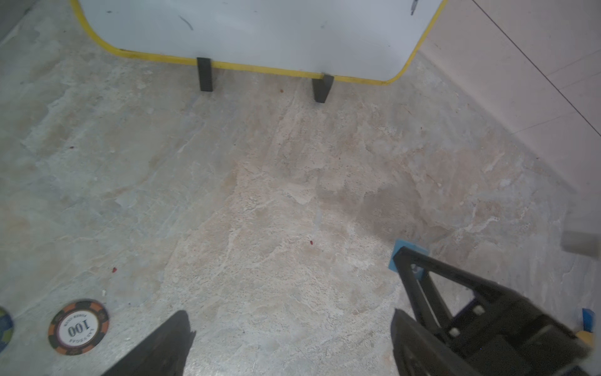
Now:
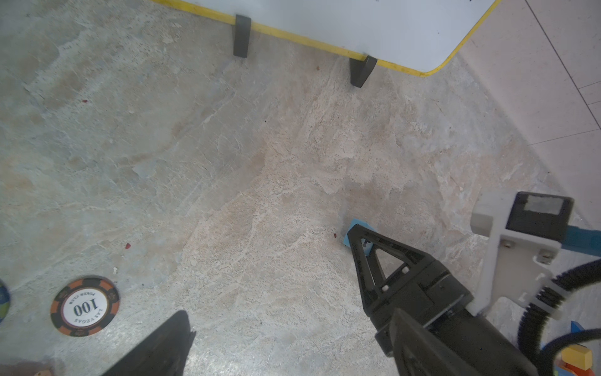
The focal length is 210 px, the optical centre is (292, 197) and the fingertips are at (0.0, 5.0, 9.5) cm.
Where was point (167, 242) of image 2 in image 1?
[150, 263]
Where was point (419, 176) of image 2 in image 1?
[393, 177]
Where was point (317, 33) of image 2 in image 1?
[274, 62]
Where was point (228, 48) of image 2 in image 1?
[195, 85]
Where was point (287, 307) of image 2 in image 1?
[269, 315]
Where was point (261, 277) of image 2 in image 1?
[241, 288]
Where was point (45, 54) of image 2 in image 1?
[37, 112]
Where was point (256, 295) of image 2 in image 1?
[237, 305]
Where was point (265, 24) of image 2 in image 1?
[224, 61]
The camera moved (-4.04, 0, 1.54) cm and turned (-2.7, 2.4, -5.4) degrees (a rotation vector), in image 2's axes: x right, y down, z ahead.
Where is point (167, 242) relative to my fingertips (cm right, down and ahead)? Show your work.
Same point in image 1: (150, 263)
Lens distortion: small
Without the rotation = (150, 263) rotated by (2.7, -2.4, 5.4) degrees = (133, 240)
Parallax in x = 133 − 167 = -34 px
Pixels from centre = 133 − 292 = -159 px
Depth = (focal length × move right − pixels from centre × move ahead) / parallax = (210 × (-4.04) − (-159) × 1.54) / (-34) = (-848.4 − (-244.86)) / (-34) = -603.54 / (-34) = 17.8 cm
Right of the camera ≈ -10.6 cm
Down from the camera ≈ 3.5 cm
From the fingertips = (right, down, depth) − fingertips = (-10.6, 3.5, 17.8) − (0.0, 5.0, 9.5) = (-10.6, -1.5, 8.3) cm
Would the fingertips close on that exact spot? no
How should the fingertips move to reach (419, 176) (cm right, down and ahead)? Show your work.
Same point in image 1: (393, 177)
Lens distortion: small
Without the rotation = (393, 177) rotated by (2.7, -2.4, 5.4) degrees = (385, 177)
Parallax in x = 385 − 419 = -34 px
Pixels from centre = 385 − 292 = 93 px
Depth = (focal length × move right − pixels from centre × move ahead) / parallax = (210 × (-4.04) − 93 × 1.54) / (-34) = (-848.4 − 143.22) / (-34) = -991.62 / (-34) = 29.2 cm
Right of the camera ≈ 17.8 cm
Down from the camera ≈ -2.7 cm
From the fingertips = (right, down, depth) − fingertips = (17.8, -2.7, 29.2) − (0.0, 5.0, 9.5) = (17.8, -7.7, 19.7) cm
Would the fingertips close on that exact spot? no
